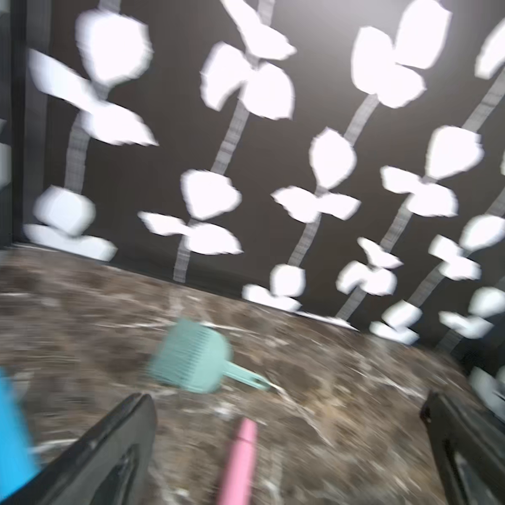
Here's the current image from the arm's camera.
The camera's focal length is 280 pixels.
Looking through the wrist camera, do I go up or down to face the pink toy microphone seen at (236,486) head-on?
A. up
B. down
Answer: B.
My fingers vs the pink toy microphone seen at (236,486): how far apart, left to right?
A. left by 65 millimeters
B. right by 65 millimeters
Answer: A.
What's the lateral misalignment of the teal brush seen at (191,362) relative to the jaws?
A. left by 162 millimeters
B. right by 162 millimeters
Answer: A.
In the direction the gripper is pointing, how far off is the teal brush seen at (191,362)?
A. 169 millimeters
B. 446 millimeters
C. 274 millimeters
Answer: C.
How far in front of the tool tip does the pink toy microphone seen at (236,486) sit along the approach axis, ignoring sideways offset?
A. 121 millimeters
B. 58 millimeters
Answer: A.
